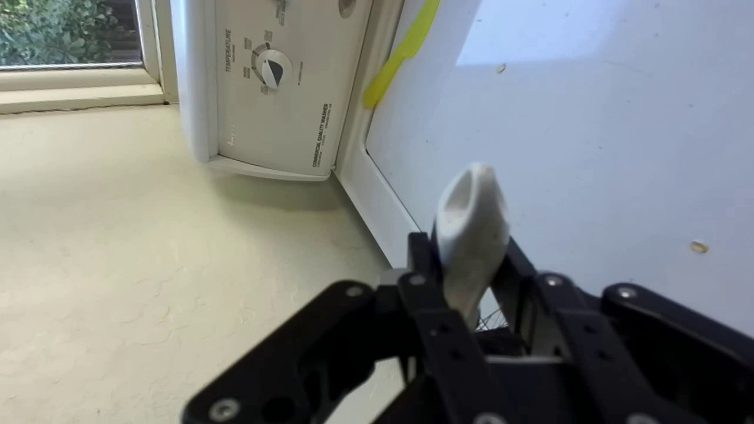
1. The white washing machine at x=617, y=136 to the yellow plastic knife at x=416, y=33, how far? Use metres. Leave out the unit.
0.218
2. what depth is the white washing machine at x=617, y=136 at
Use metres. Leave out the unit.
0.259
